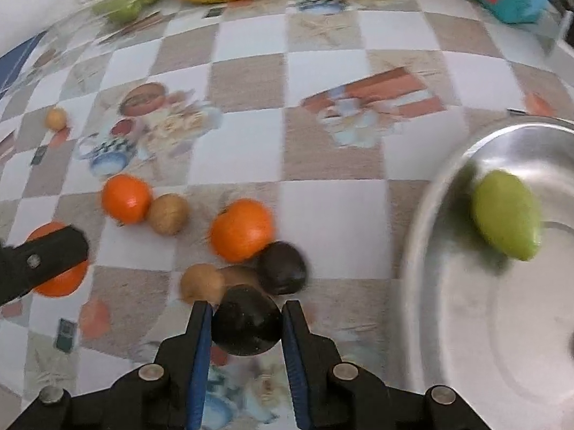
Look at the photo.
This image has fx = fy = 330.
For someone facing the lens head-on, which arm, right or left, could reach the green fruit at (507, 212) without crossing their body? left
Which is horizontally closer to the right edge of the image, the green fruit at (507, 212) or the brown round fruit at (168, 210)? the green fruit
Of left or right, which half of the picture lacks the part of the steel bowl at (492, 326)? left
